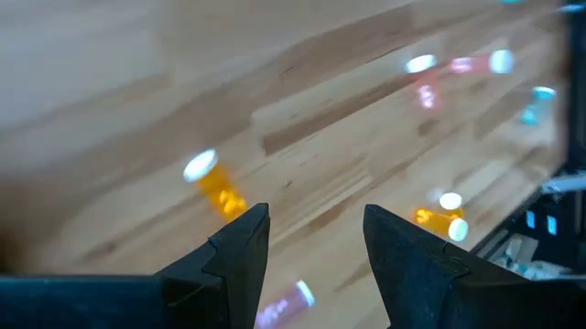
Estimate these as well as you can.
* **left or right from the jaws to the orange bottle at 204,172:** left
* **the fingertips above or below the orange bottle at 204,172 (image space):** below
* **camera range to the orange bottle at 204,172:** 0.26 m
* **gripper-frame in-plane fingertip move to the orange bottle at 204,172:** left by 0.09 m, then down by 0.04 m
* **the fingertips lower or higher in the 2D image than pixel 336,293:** higher
